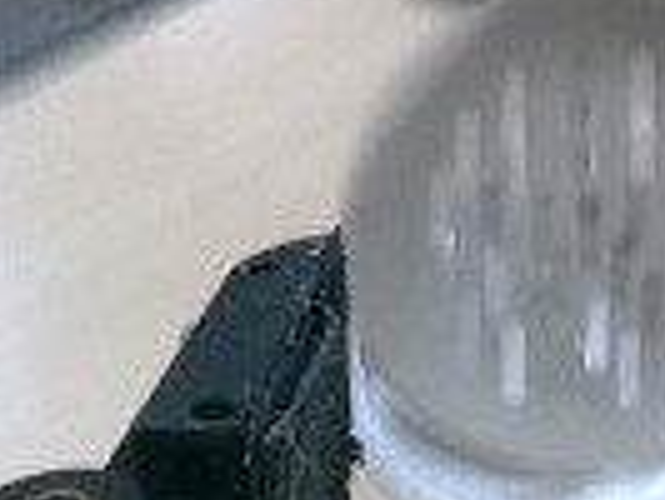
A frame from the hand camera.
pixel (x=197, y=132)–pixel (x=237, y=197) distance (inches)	2
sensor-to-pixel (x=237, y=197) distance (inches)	17
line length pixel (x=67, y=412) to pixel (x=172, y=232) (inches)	3
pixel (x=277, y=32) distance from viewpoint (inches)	20
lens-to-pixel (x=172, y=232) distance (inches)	16
